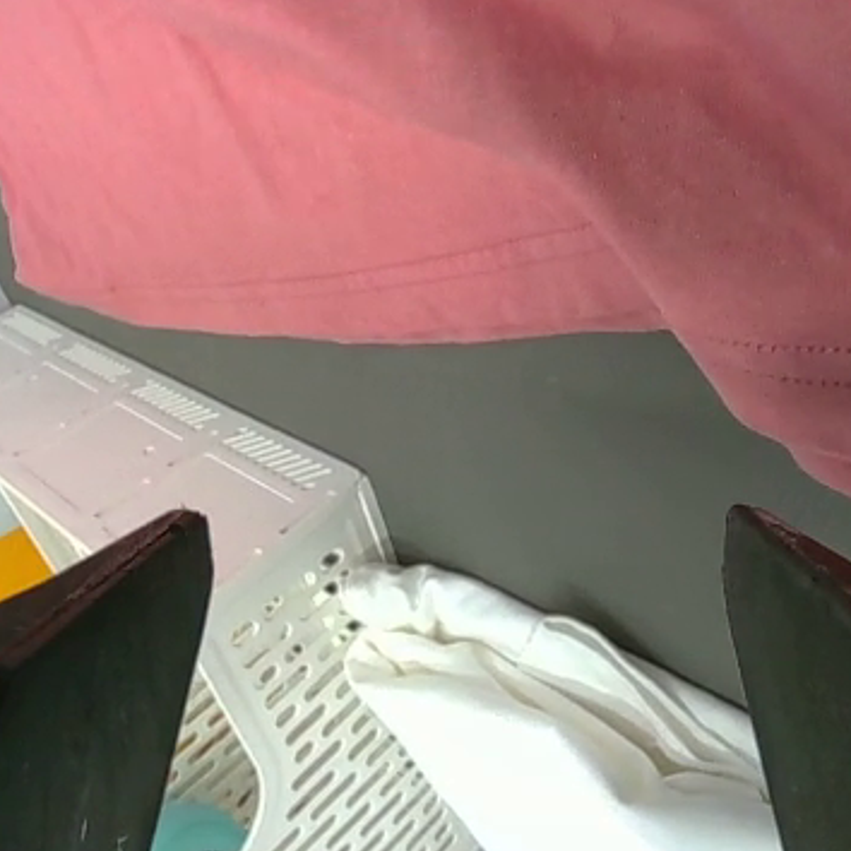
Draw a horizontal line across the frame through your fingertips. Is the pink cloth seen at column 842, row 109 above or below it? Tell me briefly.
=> In the frame, the pink cloth seen at column 842, row 109 is above the fingertips.
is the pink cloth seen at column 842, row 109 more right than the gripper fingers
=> yes
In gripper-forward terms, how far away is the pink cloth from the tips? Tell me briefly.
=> 5.2 cm or so.
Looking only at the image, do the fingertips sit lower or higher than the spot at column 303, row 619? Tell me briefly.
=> The fingertips are higher in the image.
